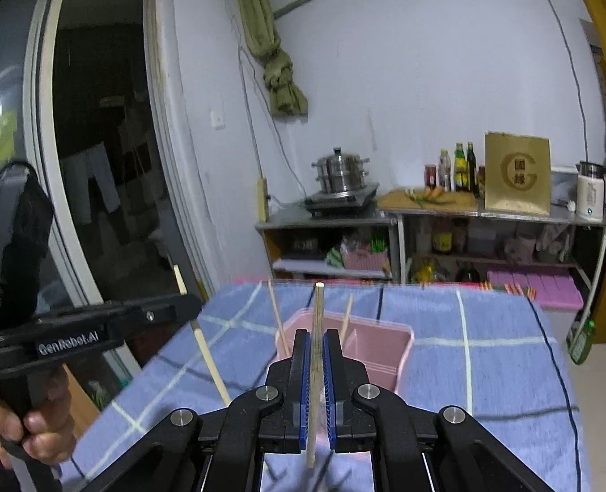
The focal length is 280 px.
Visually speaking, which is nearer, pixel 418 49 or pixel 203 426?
pixel 203 426

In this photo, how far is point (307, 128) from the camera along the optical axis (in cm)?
163.9

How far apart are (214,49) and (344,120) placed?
857 mm

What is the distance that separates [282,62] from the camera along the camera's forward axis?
1400 mm

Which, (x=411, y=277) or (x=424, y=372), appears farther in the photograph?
(x=411, y=277)

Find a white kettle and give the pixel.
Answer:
(592,191)

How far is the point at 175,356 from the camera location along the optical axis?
0.501 meters

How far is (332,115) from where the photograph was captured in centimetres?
153.0

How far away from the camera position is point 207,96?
44.60 inches

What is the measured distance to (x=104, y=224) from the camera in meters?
2.461

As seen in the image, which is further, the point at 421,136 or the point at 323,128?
the point at 323,128

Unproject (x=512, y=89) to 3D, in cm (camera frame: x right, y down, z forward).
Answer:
(107.5, -86.3, 94.7)

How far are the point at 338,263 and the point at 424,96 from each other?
103.9 cm

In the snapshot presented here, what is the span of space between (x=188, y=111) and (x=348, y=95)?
89.9cm

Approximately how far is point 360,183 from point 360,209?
172 mm

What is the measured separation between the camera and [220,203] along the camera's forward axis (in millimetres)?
1264

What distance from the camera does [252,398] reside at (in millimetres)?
72

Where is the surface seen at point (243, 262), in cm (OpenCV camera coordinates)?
(-31.0, 8.7, 142.2)
